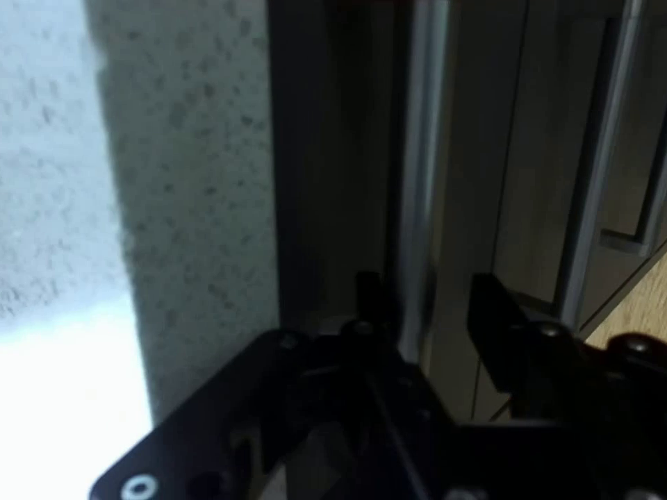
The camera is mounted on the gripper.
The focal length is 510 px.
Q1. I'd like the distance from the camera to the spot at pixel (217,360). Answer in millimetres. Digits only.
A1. 115

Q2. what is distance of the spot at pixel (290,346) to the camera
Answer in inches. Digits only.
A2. 5

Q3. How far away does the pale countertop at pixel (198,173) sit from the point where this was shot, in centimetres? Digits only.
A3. 10

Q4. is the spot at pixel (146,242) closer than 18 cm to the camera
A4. yes

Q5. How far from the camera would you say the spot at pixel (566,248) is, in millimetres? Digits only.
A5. 270

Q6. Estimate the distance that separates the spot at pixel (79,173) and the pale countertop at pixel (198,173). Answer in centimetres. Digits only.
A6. 2

